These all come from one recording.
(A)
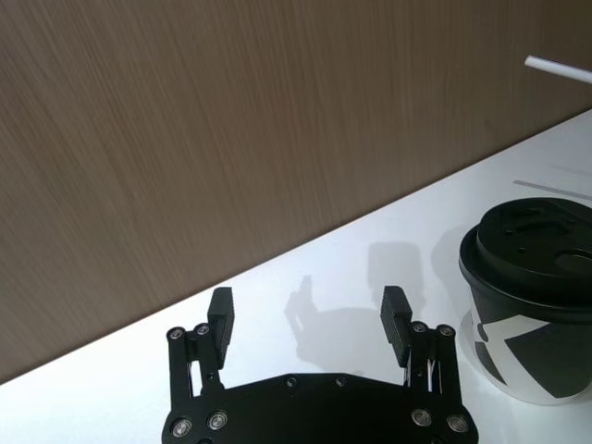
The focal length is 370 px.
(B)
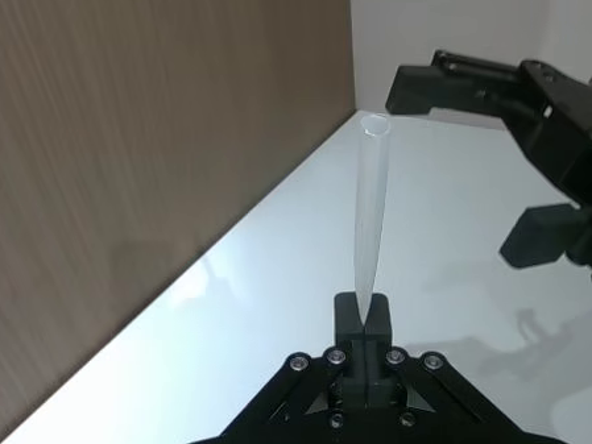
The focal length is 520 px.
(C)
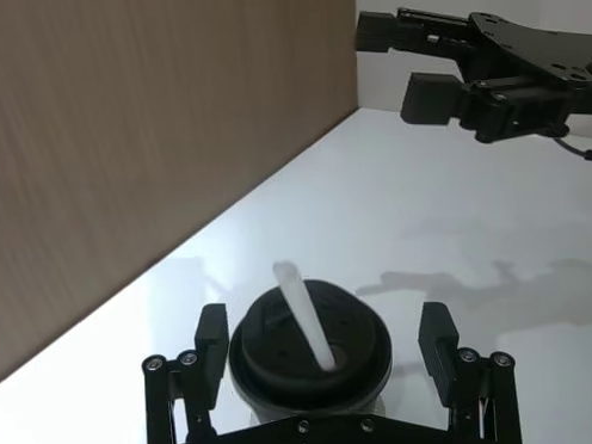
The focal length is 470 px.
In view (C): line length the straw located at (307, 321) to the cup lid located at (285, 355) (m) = 0.020
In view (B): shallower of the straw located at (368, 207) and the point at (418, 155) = straw located at (368, 207)
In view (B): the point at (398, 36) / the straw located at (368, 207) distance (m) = 0.605
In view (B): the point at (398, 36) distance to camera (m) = 0.685
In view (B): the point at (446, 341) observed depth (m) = 0.420
